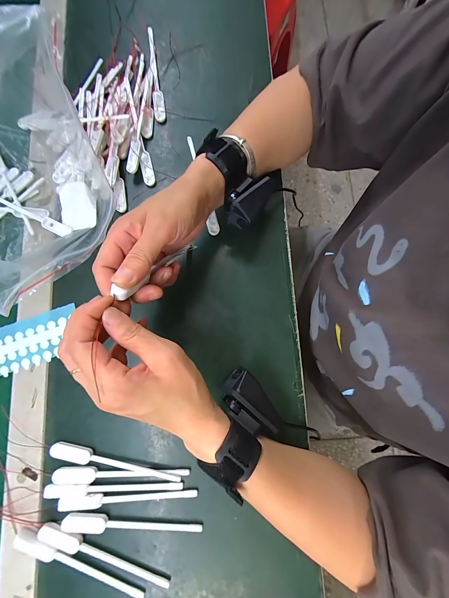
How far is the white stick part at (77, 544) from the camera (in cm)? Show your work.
Edge pixels: (40, 527), (167, 588)
Actual size ≈ 14.8 cm
Size in pixels = √((167 − 40)² + (588 − 527)²) = 141 px
Focal length ≈ 260 px
Depth = focal length × actual size / size in pixels = 260 × 14.8 / 141 = 27.3 cm
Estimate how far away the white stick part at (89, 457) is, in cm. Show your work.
Edge pixels: (50, 447), (180, 480)
Actual size ≈ 14.8 cm
Size in pixels = √((180 − 50)² + (480 − 447)²) = 134 px
Depth = focal length × actual size / size in pixels = 260 × 14.8 / 134 = 28.7 cm
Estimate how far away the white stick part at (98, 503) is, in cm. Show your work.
Edge pixels: (57, 506), (197, 489)
Actual size ≈ 15.2 cm
Size in pixels = √((197 − 57)² + (506 − 489)²) = 141 px
Depth = focal length × actual size / size in pixels = 260 × 15.2 / 141 = 28.0 cm
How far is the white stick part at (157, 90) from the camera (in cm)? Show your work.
Edge pixels: (151, 27), (159, 123)
Actual size ≈ 13.7 cm
Size in pixels = √((159 − 151)² + (123 − 27)²) = 96 px
Depth = focal length × actual size / size in pixels = 260 × 13.7 / 96 = 37.1 cm
